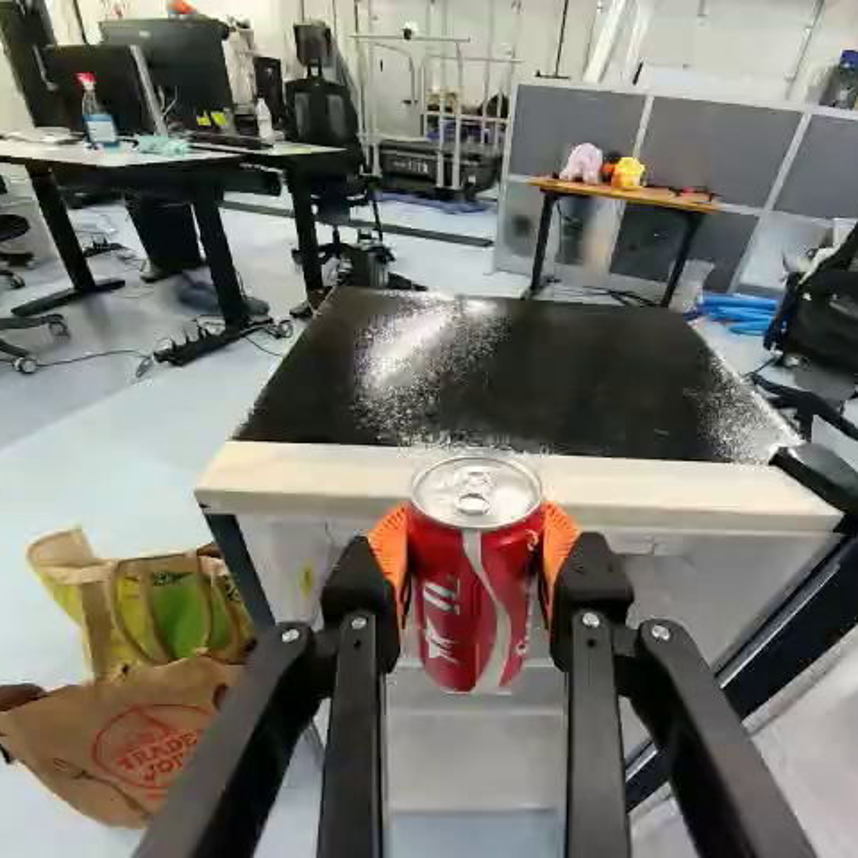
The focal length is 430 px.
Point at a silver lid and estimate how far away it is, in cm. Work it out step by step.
Location: (472, 492)
Endpoints: (412, 492), (540, 492)
Apparent span = 540 − 412 = 128 px
Physical span ≈ 4.9 cm
Depth = focal length × physical span ÷ apparent span = 430 × 4.9 ÷ 128 = 16.5 cm
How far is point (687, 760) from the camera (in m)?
0.097
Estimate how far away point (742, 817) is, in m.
0.079
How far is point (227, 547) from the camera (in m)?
0.290
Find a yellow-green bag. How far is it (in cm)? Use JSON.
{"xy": [161, 608], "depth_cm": 84.8}
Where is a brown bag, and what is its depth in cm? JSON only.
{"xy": [106, 742], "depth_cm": 61.8}
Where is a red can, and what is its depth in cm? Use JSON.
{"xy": [460, 599], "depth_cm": 15.6}
